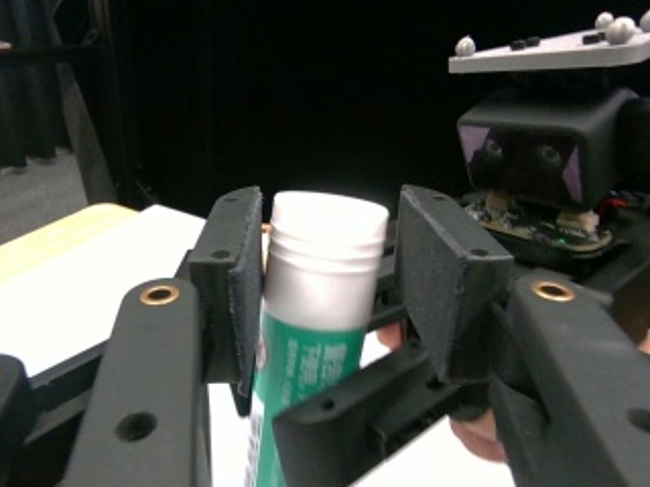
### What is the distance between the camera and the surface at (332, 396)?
roughly 3.7 in

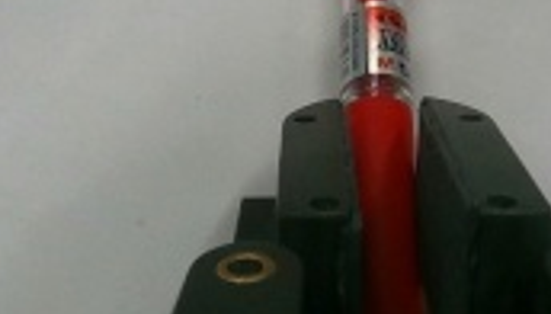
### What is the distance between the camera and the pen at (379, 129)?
roughly 4.0 in

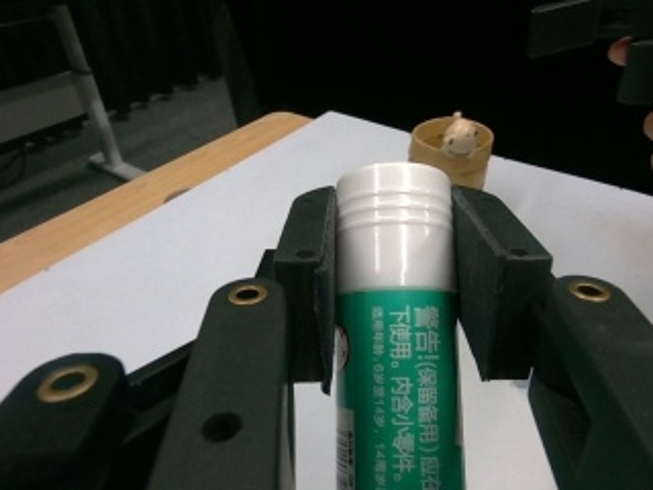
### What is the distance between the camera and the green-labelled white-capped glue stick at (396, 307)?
roughly 3.5 in

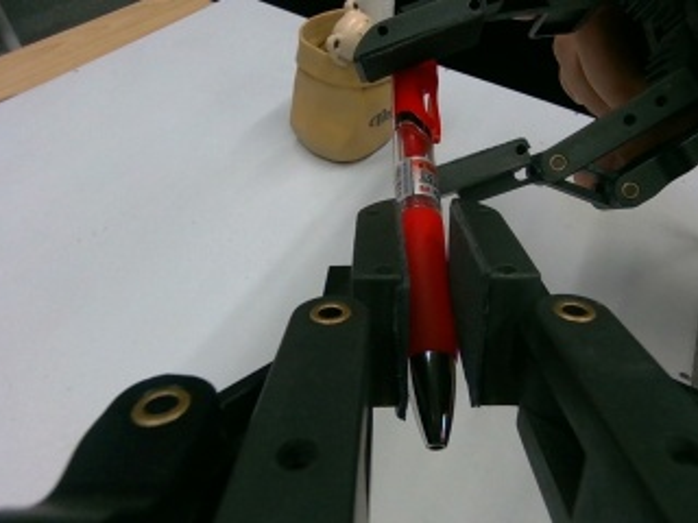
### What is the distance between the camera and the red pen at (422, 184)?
roughly 4.1 in

